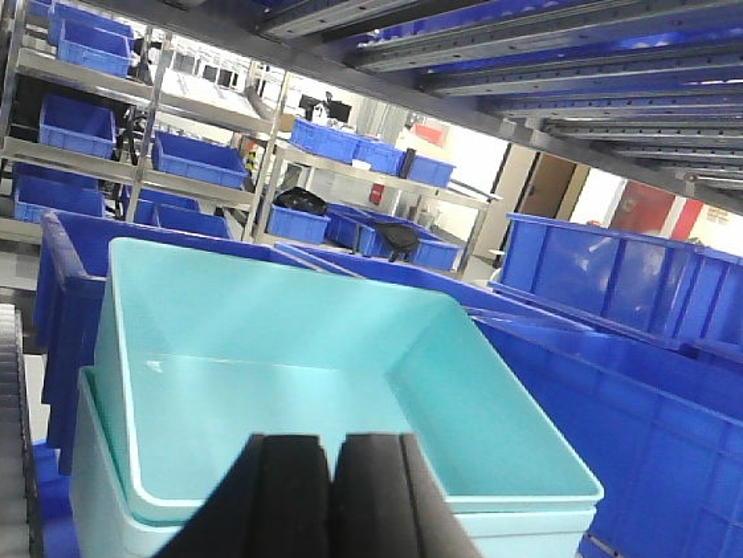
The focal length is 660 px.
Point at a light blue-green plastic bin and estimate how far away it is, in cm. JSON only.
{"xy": [239, 347], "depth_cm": 57.0}
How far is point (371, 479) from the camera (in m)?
0.102
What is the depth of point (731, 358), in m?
0.966
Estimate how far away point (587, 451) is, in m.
0.699
